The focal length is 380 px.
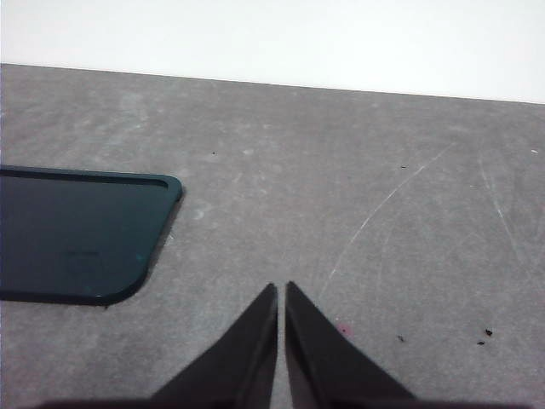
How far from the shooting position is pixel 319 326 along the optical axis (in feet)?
0.299

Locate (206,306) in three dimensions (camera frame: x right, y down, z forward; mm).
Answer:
(-50, 70, 261)

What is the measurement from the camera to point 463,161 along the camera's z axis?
1.558 ft

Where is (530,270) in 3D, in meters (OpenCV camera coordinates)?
(0.205, 0.055, 0.315)

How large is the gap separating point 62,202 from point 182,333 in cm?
18.7

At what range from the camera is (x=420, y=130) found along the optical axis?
0.549 metres

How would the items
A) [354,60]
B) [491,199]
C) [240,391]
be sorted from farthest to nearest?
[354,60] > [491,199] > [240,391]

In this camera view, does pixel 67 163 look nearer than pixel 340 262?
No

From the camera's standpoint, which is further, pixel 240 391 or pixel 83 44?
pixel 83 44

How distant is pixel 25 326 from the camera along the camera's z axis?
0.238 meters

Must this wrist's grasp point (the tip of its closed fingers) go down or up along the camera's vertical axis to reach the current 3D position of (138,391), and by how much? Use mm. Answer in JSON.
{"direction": "down", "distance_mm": 73}

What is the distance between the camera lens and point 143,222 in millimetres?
328

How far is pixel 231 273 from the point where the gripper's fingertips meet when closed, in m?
0.171

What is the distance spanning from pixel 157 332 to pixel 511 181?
408 mm

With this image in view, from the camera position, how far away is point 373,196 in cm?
39.3

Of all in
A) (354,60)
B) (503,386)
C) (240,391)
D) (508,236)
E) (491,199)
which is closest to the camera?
(240,391)

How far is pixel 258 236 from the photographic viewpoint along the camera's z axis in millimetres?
327

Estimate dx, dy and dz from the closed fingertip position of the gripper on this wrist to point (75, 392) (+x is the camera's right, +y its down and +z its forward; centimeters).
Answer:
(-11.1, 7.2, 8.4)

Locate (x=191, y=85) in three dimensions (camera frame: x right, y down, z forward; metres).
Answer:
(-0.149, -0.199, 0.649)

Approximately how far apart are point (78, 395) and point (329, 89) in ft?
1.958

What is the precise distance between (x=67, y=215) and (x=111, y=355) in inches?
6.09

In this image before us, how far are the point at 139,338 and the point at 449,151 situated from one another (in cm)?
43.0

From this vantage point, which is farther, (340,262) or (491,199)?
(491,199)

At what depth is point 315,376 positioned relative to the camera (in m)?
0.073

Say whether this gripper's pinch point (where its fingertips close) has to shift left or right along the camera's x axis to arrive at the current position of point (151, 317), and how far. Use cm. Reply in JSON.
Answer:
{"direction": "left", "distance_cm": 8.4}

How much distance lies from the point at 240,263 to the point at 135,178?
0.508 ft

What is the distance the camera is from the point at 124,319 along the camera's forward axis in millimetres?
248
